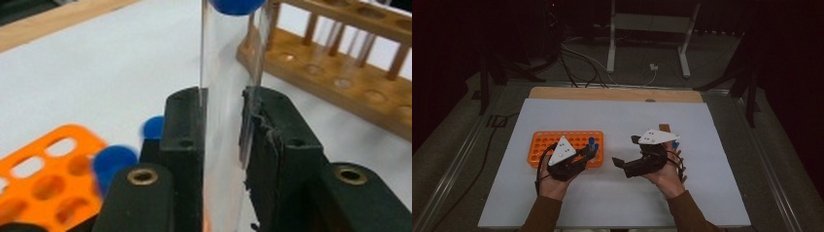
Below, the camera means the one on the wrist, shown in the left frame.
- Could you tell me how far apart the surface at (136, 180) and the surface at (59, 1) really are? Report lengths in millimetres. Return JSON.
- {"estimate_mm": 1989}
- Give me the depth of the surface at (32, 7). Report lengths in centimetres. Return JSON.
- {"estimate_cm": 179.9}
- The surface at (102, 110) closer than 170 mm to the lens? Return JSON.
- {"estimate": false}
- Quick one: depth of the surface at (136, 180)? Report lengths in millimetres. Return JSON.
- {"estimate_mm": 71}
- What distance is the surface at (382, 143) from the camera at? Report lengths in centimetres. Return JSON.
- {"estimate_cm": 31.0}
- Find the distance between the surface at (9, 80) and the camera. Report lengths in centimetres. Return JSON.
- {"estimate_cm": 34.6}
